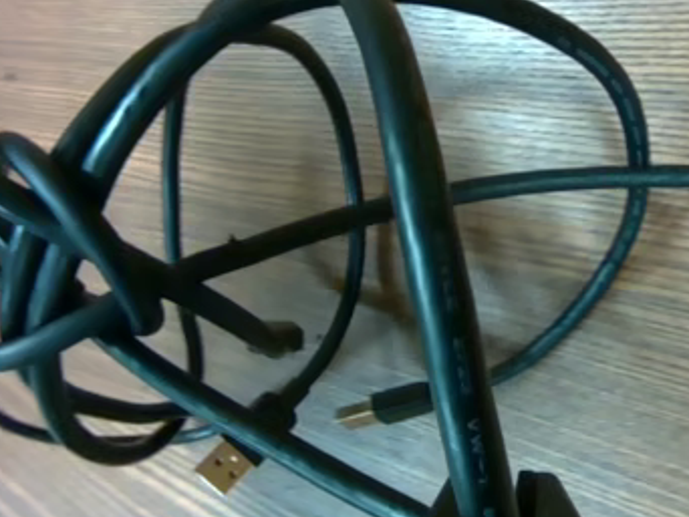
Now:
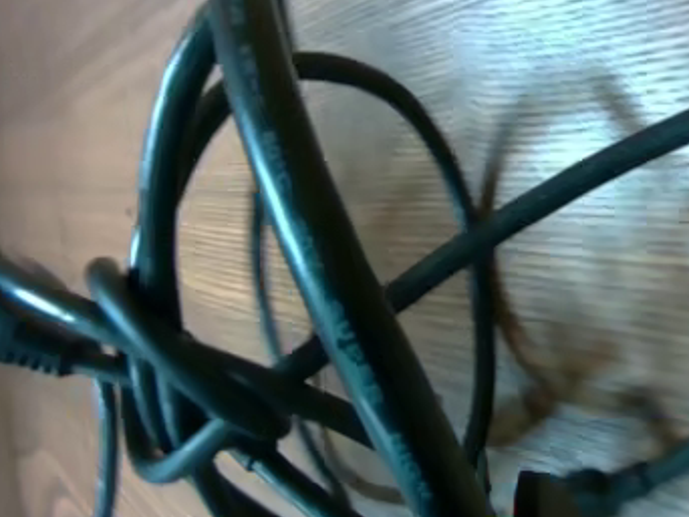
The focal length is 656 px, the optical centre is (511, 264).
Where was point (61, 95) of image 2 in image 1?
out of view
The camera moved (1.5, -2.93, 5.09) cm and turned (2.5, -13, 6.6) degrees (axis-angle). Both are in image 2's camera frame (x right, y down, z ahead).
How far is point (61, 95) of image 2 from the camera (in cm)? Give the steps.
Same point in image 1: out of view, so can't triangulate
Depth ~ 41.3 cm
